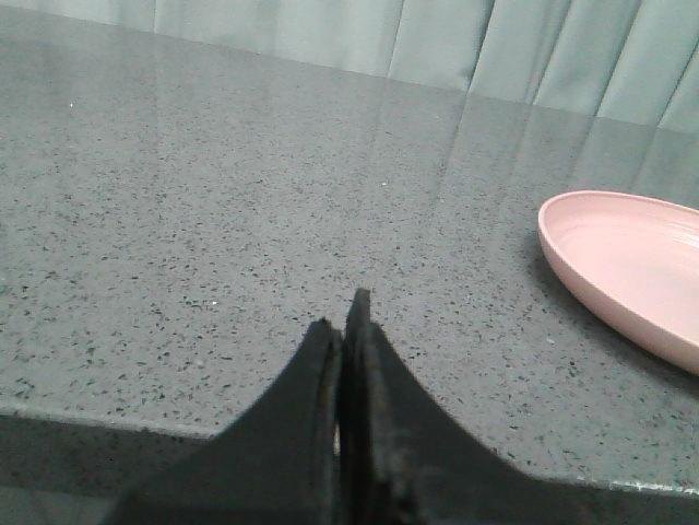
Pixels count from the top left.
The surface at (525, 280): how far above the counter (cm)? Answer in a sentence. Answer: The surface at (525, 280) is 0.0 cm above the counter.
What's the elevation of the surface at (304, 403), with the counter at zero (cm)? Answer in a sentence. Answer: Relative to the counter, the height of the surface at (304, 403) is 8.6 cm.
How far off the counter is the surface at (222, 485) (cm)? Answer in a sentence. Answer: Relative to the counter, the height of the surface at (222, 485) is 9.4 cm.
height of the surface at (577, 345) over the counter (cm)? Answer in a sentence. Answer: Measured up from the counter, the surface at (577, 345) is at 0.0 cm.
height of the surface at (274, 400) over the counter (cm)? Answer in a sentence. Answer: The surface at (274, 400) is 8.4 cm above the counter.
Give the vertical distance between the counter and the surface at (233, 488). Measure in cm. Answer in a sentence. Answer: The surface at (233, 488) is 9.4 cm above the counter.
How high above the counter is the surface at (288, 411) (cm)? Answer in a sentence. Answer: Relative to the counter, the height of the surface at (288, 411) is 8.7 cm.
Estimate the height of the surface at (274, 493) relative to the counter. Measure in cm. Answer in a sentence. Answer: The surface at (274, 493) is 9.5 cm above the counter.
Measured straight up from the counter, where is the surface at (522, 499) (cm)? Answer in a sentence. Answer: The surface at (522, 499) is 9.8 cm above the counter.
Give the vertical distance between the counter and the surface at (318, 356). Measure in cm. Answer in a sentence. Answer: Relative to the counter, the height of the surface at (318, 356) is 7.9 cm.
